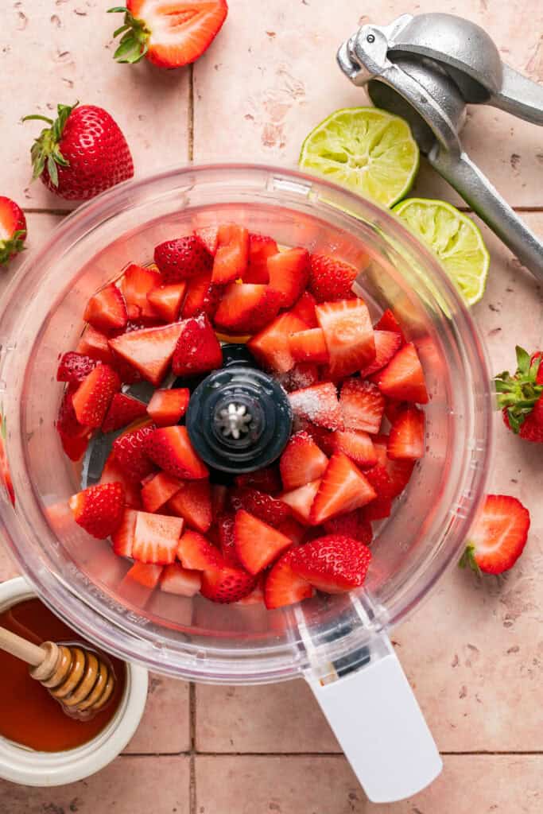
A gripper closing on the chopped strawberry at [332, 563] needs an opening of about 2.2 cm.
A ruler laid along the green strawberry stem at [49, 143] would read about 3.1 cm.
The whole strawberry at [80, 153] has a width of 4.1 cm.
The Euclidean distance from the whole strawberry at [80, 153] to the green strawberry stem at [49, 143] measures 1.6 cm.
